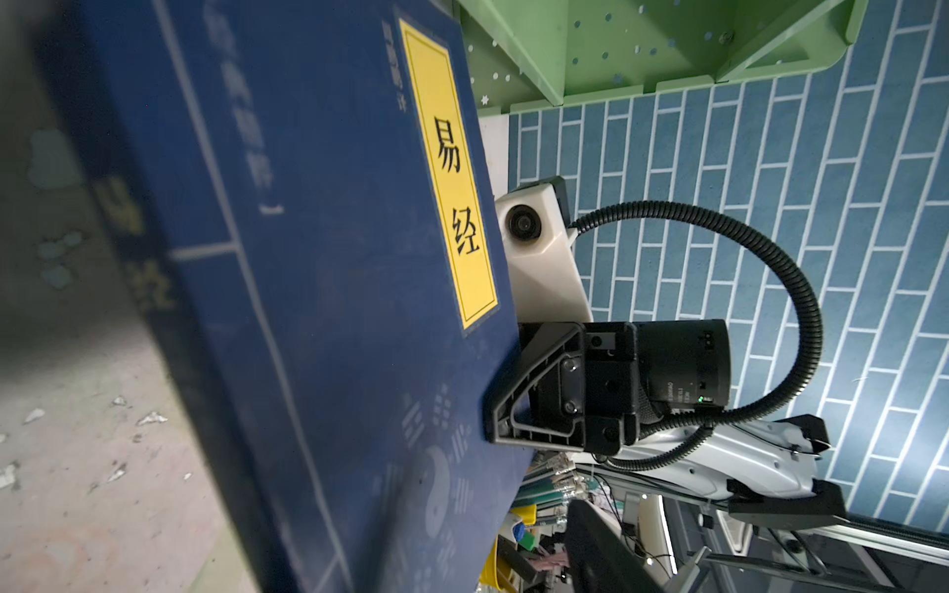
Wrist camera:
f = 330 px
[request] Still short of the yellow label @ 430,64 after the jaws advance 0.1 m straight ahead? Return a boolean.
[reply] False
